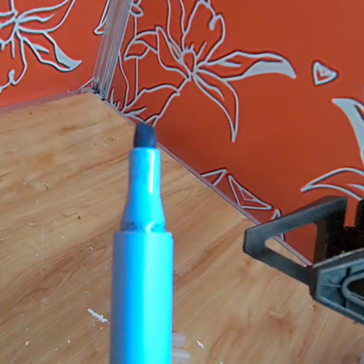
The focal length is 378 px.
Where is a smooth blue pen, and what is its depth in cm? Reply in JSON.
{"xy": [141, 286], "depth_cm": 8.7}
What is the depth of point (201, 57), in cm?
76.7
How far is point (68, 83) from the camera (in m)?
0.872
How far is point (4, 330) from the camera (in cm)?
43.1
